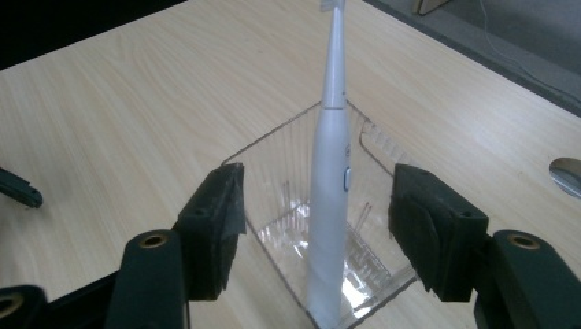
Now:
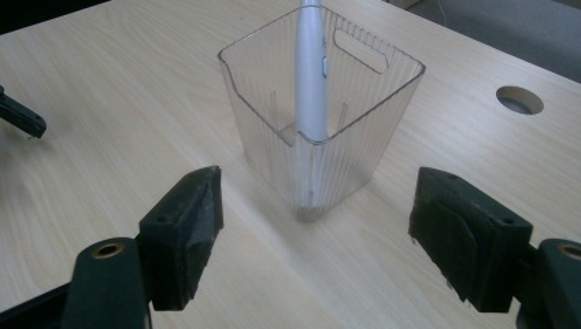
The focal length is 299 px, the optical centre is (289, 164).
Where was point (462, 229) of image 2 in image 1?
on the gripper
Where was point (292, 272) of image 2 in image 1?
out of view
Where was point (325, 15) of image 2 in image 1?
[351, 117]
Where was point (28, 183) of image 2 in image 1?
[21, 260]
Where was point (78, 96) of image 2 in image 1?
[81, 149]
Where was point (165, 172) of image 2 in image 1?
hidden
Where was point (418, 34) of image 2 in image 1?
[459, 80]
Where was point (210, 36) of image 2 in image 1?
[224, 74]
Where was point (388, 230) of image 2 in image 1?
out of view
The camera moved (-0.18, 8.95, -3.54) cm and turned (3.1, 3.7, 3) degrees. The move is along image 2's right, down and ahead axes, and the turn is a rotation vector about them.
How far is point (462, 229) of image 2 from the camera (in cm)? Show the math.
Same point in image 1: it moves with the camera, so can't triangulate
Estimated depth ≈ 7.6 cm
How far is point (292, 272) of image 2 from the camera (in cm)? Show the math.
Same point in image 1: out of view, so can't triangulate
Estimated depth ≈ 22.1 cm
